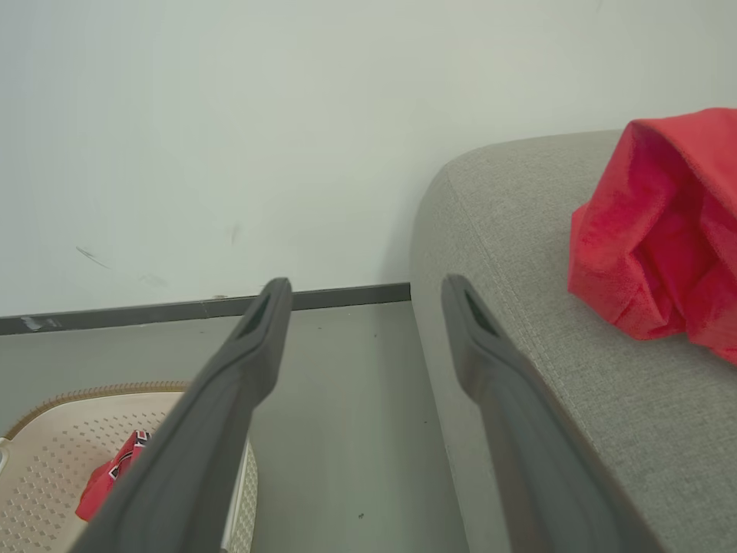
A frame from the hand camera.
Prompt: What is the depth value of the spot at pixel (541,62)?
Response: 459 millimeters.

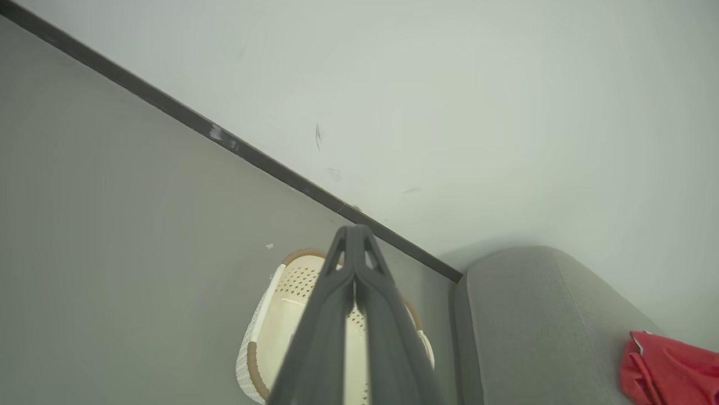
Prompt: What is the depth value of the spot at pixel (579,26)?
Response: 400 millimeters.

